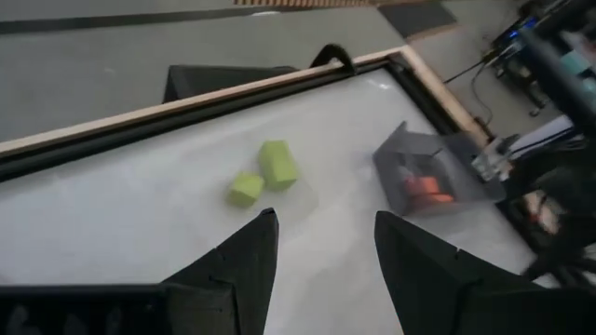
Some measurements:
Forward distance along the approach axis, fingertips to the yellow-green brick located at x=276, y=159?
27.2 centimetres
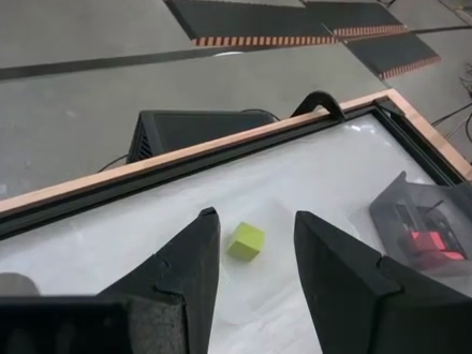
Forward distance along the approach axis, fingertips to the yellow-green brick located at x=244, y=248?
24.1 centimetres
